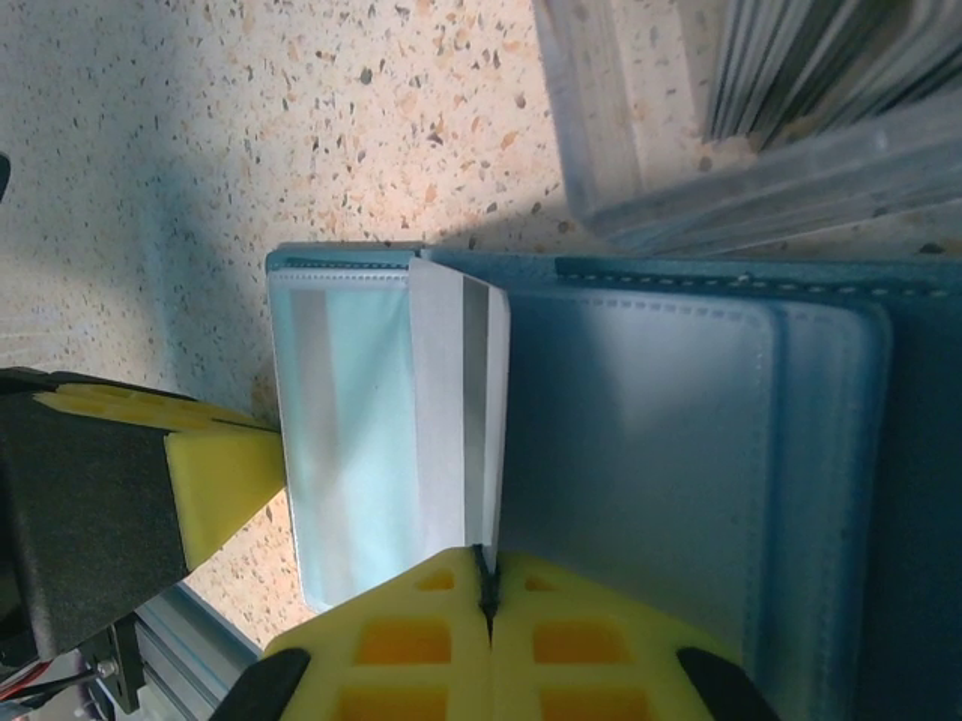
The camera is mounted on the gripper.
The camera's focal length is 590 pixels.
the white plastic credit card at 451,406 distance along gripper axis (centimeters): 2.1
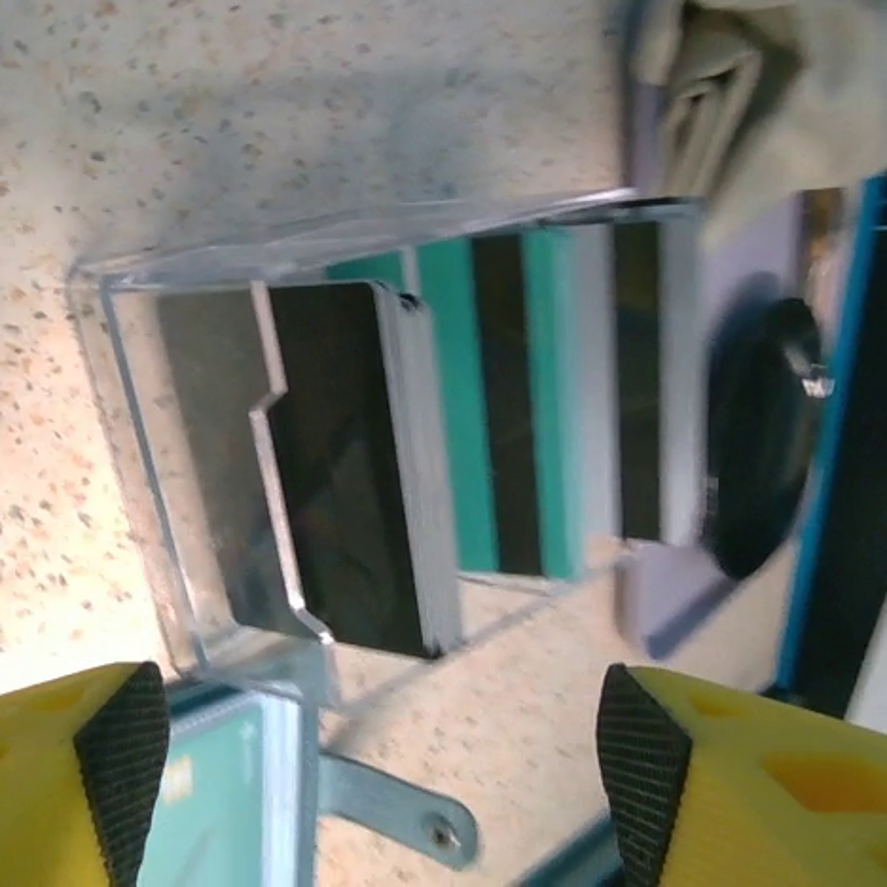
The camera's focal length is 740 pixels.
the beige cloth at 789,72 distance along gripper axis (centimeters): 21.1
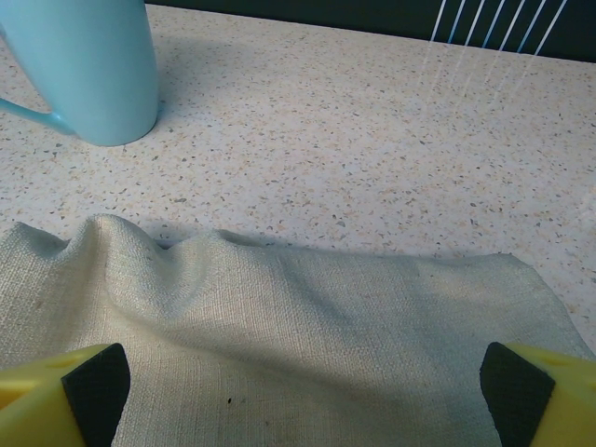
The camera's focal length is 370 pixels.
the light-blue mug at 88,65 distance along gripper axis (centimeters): 16.4
